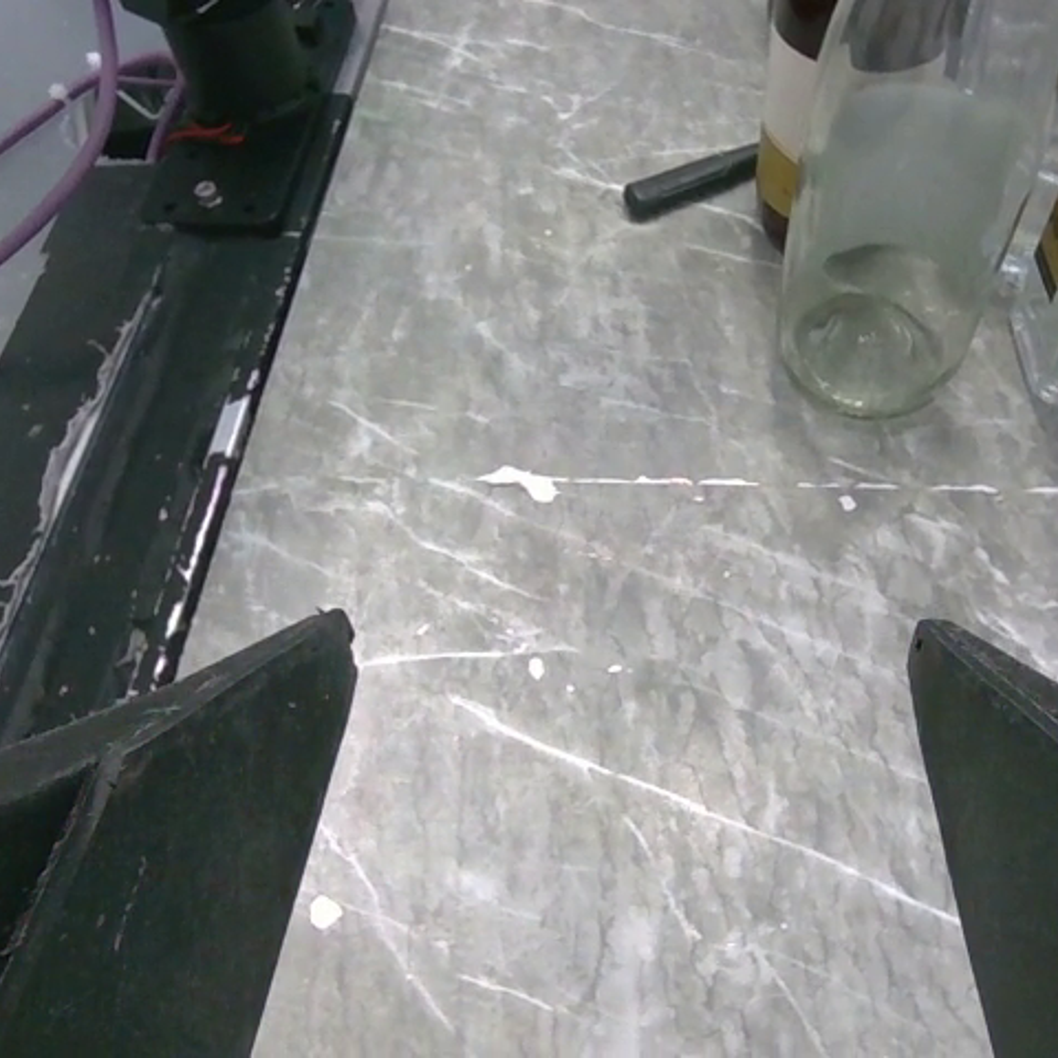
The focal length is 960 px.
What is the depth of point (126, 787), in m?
0.090
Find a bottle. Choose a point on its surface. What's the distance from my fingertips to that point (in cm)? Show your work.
Where the fingertips would meet: at (626, 645), depth ≈ 14.9 cm
Bottle: at (940, 67), depth ≈ 31.5 cm
Ahead = object depth - fingertip depth = 31.5 - 14.9 = 16.6 cm
Right of the fingertips ≈ 9.8 cm
Down from the fingertips ≈ -17.0 cm
Distance = sqrt(ahead^2 + right^2 + down^2) = sqrt(16.6^2 + 9.8^2 + (-17.0)^2) = 25.7 cm
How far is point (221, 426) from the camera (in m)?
0.413
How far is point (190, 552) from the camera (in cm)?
38.0
